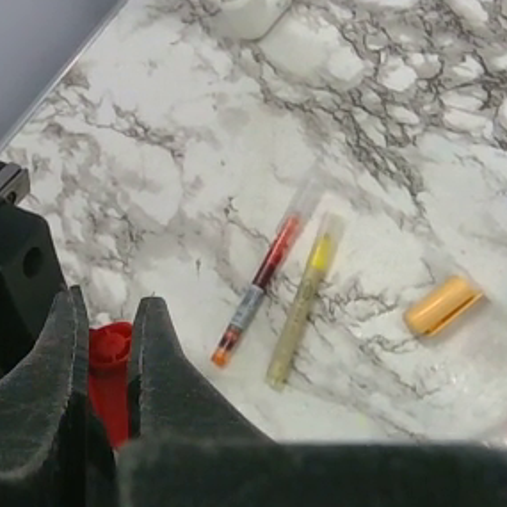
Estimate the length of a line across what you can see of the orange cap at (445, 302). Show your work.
Physical span ≈ 4.4 cm
Endpoints: (409, 331), (472, 282)
Span in pixels = sqrt((472 - 409)^2 + (331 - 282)^2) = 80 px
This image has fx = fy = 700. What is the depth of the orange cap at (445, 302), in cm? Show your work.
Depth = focal length * physical span / span in pixels = 700 * 4.4 / 80 = 38.5 cm
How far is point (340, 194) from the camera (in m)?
0.475
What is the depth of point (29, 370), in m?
0.103
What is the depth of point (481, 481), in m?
0.033
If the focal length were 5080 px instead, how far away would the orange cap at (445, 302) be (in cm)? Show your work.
Depth = focal length * physical span / span in pixels = 5080 * 4.4 / 80 = 279.4 cm
